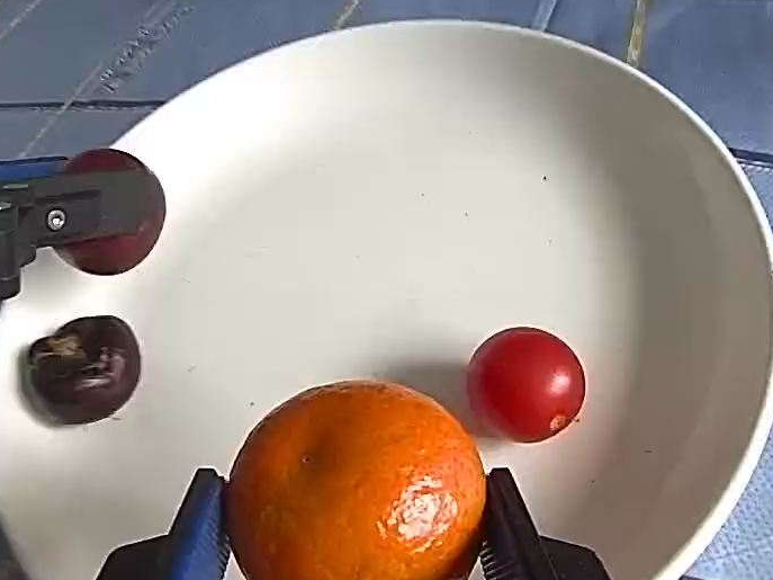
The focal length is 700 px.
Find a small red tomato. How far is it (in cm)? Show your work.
Pixel: (526, 384)
Edge pixels: (466, 385), (586, 385)
Span in the image = 586 - 466 = 120 px
True span ≈ 3.1 cm
Depth = focal length × true span / span in the image = 700 × 3.1 / 120 = 18.1 cm
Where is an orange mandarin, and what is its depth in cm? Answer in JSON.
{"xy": [358, 506], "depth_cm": 9.9}
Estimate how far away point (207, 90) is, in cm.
27.9
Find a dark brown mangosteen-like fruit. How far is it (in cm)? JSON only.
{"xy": [83, 368], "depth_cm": 21.1}
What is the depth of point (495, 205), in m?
0.239
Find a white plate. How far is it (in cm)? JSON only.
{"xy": [419, 174], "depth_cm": 25.6}
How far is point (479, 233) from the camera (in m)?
0.234
